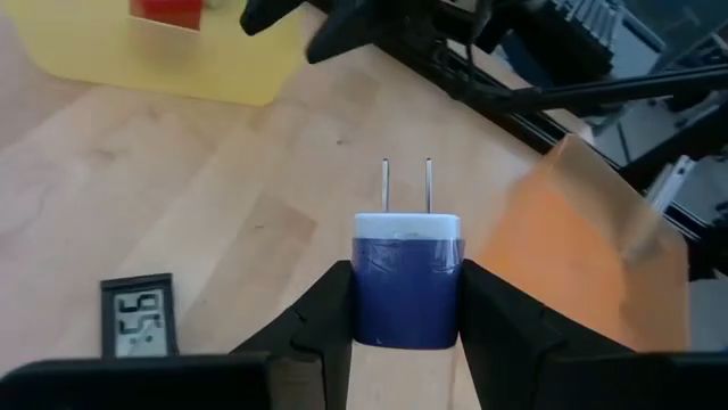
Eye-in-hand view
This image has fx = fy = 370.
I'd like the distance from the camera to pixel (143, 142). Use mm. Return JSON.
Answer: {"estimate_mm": 260}
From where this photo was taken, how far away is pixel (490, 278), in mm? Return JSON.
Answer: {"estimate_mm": 91}
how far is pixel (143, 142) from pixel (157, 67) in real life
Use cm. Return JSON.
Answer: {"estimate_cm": 5.5}
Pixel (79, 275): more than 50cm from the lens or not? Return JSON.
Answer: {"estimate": false}
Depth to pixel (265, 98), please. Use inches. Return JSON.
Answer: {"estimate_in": 12.5}
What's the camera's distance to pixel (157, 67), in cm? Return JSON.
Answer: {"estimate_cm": 26.3}
